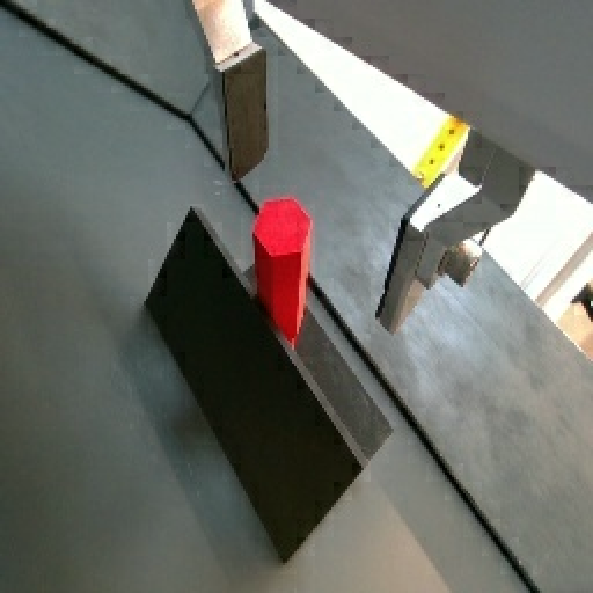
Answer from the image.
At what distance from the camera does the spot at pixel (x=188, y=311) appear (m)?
0.176 meters.
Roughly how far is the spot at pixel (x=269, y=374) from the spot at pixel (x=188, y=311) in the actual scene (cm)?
5.0 centimeters.
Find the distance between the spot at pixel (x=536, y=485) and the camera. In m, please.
0.330 meters.
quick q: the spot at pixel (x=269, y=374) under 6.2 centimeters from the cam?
No.
